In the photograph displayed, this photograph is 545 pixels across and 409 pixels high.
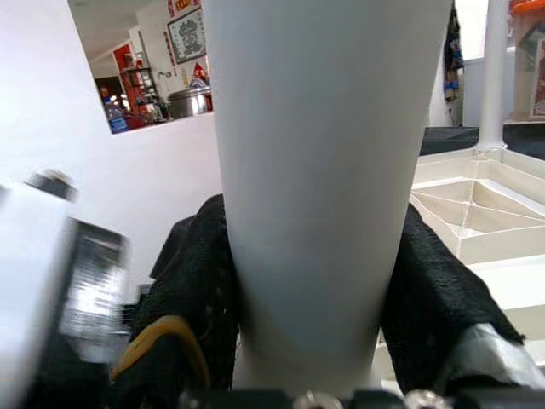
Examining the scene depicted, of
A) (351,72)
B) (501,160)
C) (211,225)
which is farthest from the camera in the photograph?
(501,160)

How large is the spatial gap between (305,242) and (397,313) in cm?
2.8

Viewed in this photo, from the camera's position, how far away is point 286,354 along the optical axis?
2.82 inches

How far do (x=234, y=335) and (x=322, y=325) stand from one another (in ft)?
0.06

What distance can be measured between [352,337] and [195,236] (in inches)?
1.51

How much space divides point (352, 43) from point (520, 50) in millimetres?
1029

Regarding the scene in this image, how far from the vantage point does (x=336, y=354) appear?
71 millimetres

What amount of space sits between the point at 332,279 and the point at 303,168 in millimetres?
21

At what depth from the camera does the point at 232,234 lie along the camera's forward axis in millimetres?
66

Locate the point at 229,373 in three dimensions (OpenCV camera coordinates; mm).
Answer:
(-8, 34, 67)

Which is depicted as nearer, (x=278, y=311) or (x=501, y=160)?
(x=278, y=311)

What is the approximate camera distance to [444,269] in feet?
0.20

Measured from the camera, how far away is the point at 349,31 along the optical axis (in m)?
0.05

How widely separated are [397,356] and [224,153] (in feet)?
0.17

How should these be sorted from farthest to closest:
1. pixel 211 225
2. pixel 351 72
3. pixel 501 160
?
pixel 501 160 > pixel 211 225 > pixel 351 72

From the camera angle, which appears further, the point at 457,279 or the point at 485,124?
the point at 485,124

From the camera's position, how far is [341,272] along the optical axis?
0.06 m

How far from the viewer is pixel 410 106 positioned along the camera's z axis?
0.06m

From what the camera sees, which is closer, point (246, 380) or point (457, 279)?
point (457, 279)

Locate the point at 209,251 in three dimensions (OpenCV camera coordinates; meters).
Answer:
(-0.012, 0.010, 0.068)

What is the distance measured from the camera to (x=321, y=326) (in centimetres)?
6.6

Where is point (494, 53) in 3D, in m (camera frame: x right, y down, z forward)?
(0.378, -0.251, 0.583)

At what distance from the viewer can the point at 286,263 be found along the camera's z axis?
0.196 feet
